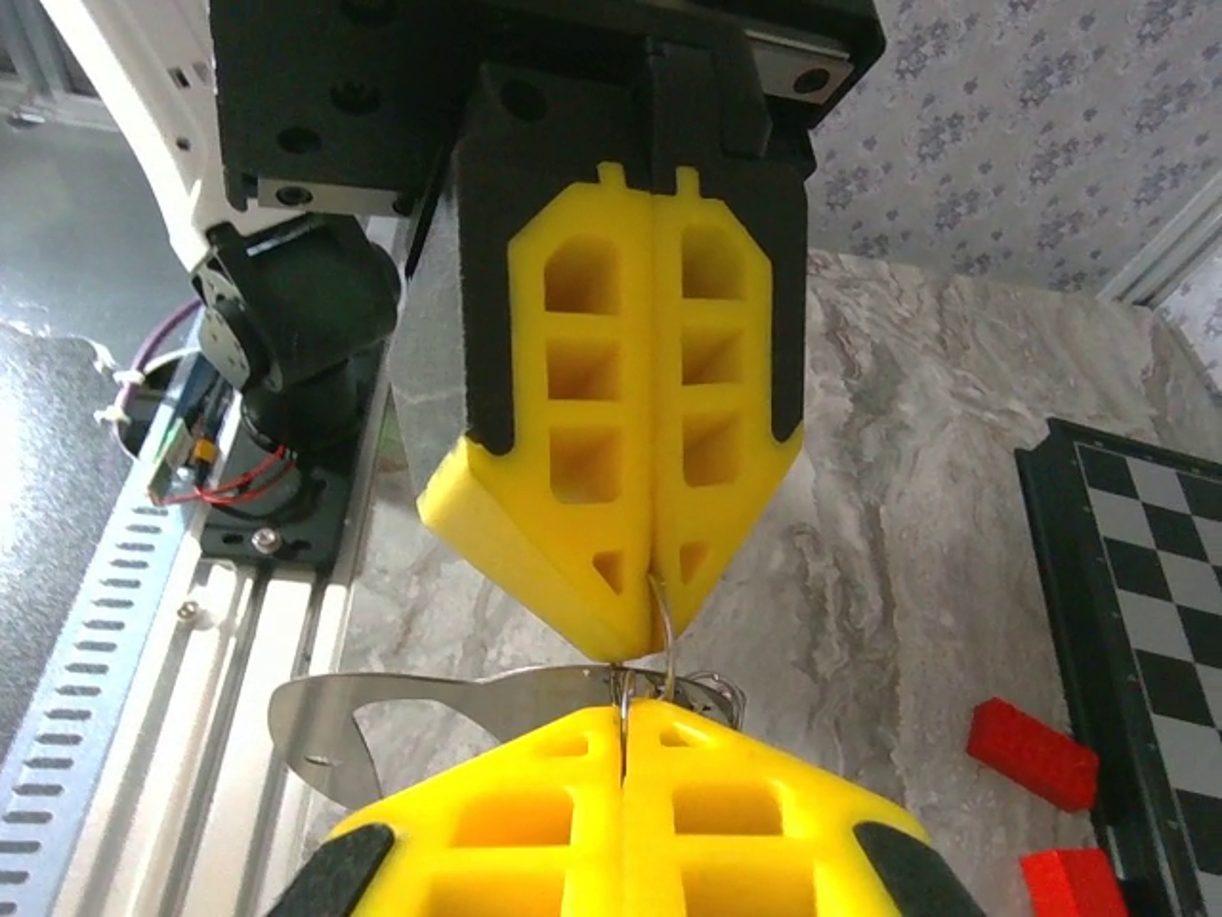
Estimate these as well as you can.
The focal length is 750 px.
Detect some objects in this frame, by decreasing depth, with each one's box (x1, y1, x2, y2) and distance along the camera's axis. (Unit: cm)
- black white chessboard: [1020, 422, 1222, 917], 49.3 cm
- red block: [968, 697, 1098, 812], 40.6 cm

